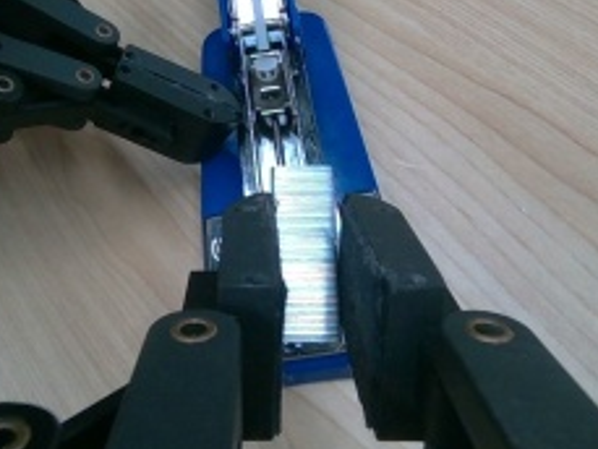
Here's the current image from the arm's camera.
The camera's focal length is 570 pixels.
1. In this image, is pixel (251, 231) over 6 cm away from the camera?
yes
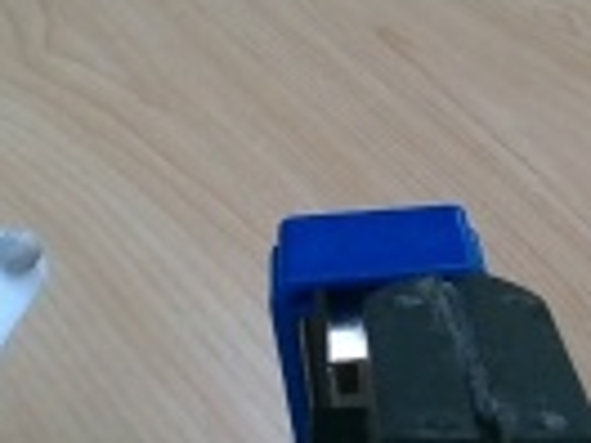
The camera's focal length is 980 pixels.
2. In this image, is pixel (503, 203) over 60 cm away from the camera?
no
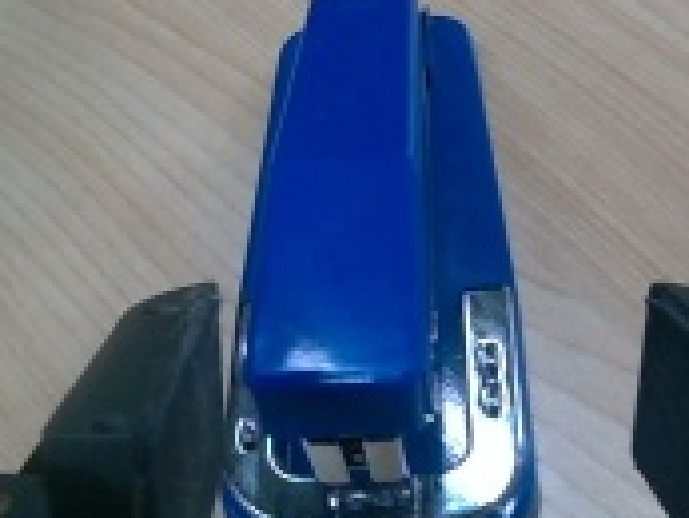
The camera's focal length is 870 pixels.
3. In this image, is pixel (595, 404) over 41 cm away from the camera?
no
